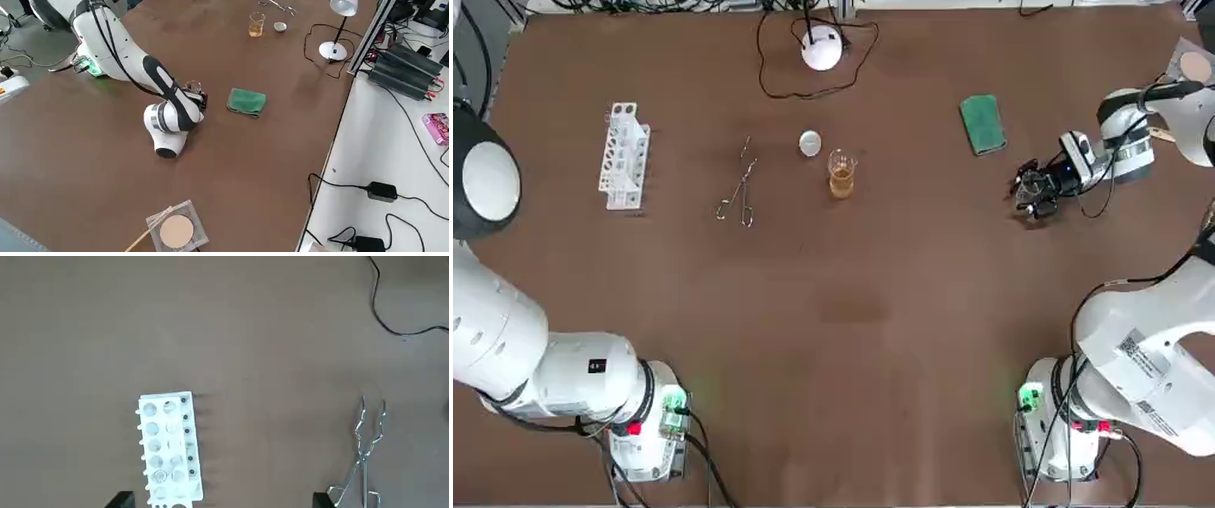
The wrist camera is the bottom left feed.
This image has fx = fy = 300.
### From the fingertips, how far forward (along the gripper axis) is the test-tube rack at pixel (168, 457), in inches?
13.3 inches.

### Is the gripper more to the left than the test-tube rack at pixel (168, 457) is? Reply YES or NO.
NO.

